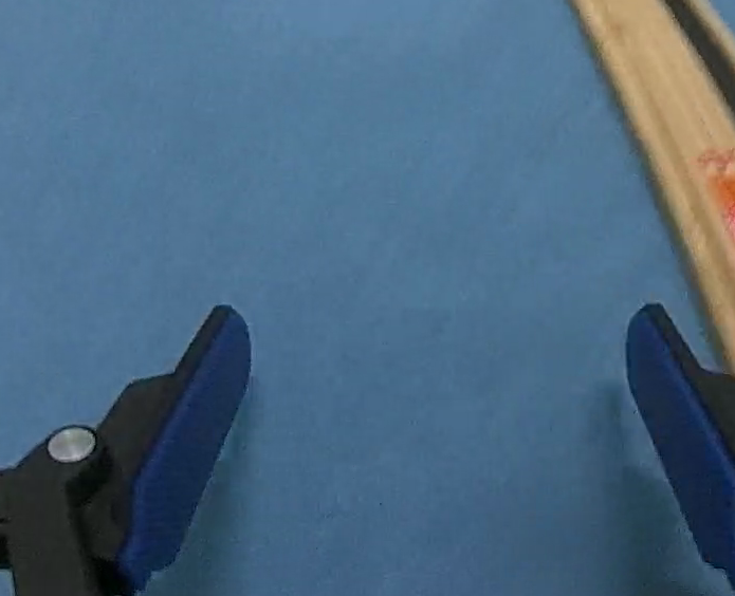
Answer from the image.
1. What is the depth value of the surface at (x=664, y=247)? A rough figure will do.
146 millimetres.
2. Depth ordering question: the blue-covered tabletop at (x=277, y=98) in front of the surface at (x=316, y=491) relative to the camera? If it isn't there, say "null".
No.
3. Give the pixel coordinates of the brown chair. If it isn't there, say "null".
null
